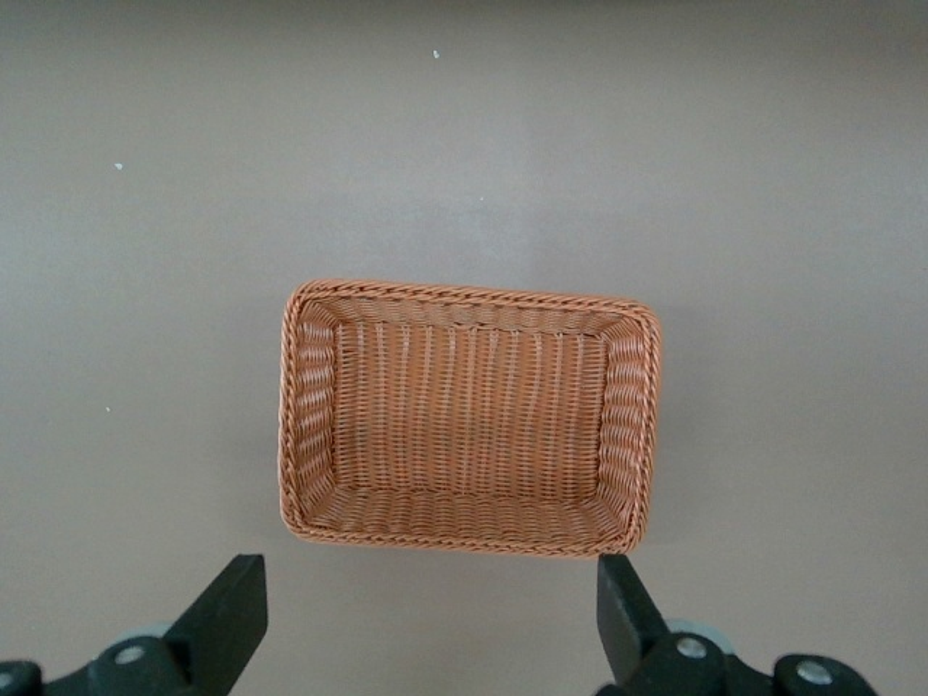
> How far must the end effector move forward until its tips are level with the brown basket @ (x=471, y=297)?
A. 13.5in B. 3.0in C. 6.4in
A
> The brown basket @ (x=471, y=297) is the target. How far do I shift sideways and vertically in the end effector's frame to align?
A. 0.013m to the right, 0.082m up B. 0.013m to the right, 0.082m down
A
